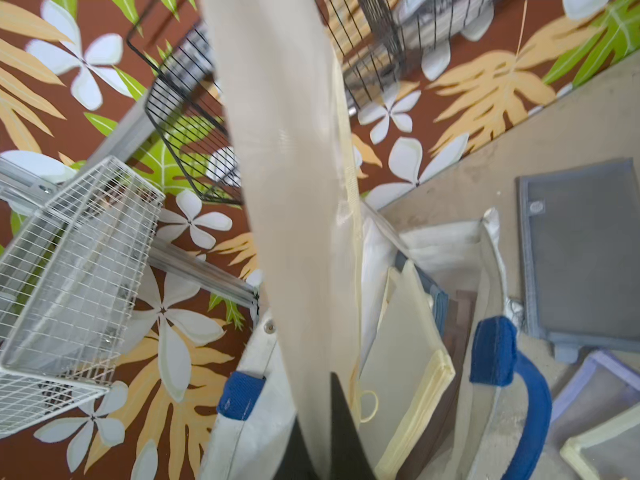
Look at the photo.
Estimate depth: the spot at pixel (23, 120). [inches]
I'd estimate 13.7 inches.
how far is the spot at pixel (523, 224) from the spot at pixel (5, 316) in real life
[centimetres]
66.4 centimetres
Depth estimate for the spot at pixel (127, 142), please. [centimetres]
Around 35.8 centimetres.
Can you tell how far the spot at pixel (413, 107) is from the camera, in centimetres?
Estimated at 42.5 centimetres.
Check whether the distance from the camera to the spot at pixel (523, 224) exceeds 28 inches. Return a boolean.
False
